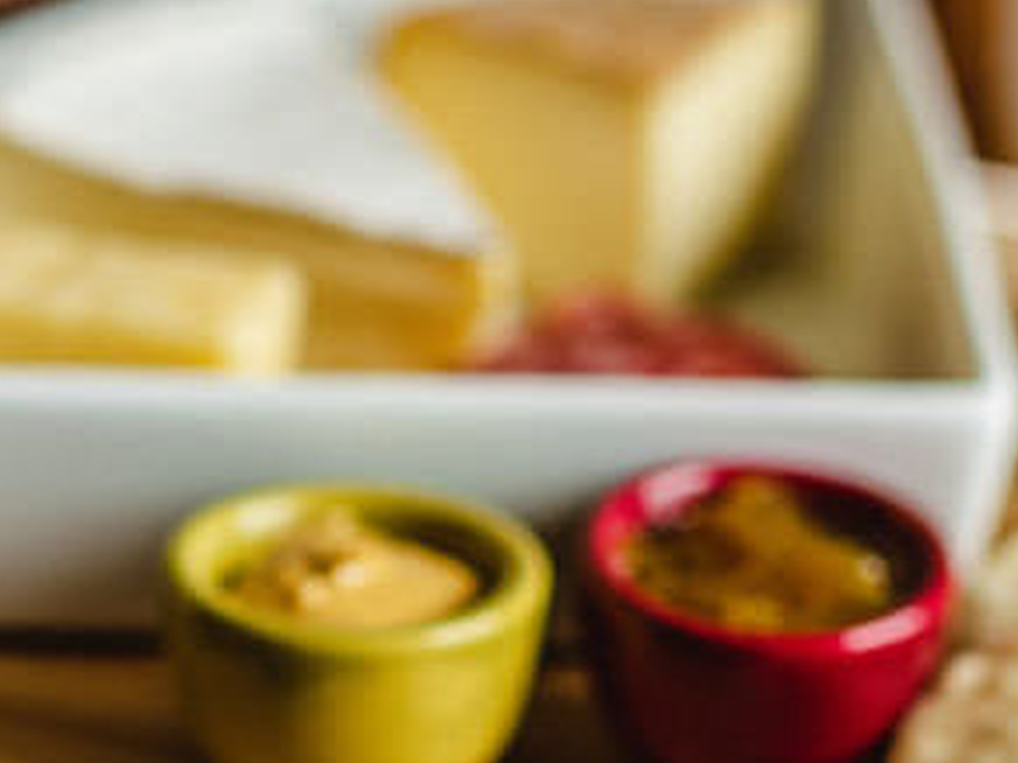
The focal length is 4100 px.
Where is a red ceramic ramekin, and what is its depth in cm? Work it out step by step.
Location: (757, 673)
Edges: (589, 638), (939, 656)
Span in the image = √((939 - 589)² + (656 - 638)²) = 350 px
Actual span ≈ 4.4 cm
Distance = focal length · actual span / span in the image = 4100 · 4.4 / 350 = 51.5 cm
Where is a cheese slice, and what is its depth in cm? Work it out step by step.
Location: (253, 176)
Edges: (1, 92), (512, 274)
Span in the image = √((512 - 1)² + (274 - 92)²) = 542 px
Actual span ≈ 8.8 cm
Distance = focal length · actual span / span in the image = 4100 · 8.8 / 542 = 66.6 cm
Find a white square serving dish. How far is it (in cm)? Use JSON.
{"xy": [498, 439], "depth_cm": 55.1}
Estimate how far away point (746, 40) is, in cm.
72.4
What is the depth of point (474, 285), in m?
0.644
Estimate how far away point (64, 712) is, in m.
0.550
